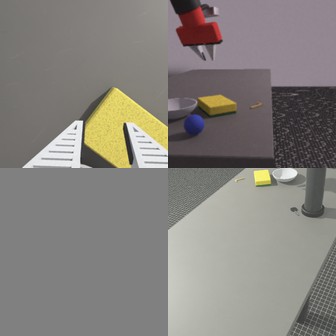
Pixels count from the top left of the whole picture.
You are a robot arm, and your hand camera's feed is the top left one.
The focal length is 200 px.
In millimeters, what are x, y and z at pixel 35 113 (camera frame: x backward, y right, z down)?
(-259, -60, 37)

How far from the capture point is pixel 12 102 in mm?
259

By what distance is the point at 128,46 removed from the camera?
0.845 feet

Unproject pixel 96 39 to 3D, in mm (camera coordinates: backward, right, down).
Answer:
(-257, 16, -56)

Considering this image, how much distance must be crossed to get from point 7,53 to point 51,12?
0.244 ft

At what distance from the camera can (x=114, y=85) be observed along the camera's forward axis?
10.19 inches

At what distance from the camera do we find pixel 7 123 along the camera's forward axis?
259 millimetres

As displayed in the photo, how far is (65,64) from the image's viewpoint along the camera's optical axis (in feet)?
0.84

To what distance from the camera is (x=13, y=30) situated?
25.6 centimetres

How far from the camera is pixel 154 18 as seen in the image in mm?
257

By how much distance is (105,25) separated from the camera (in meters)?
0.26

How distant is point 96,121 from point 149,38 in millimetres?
125
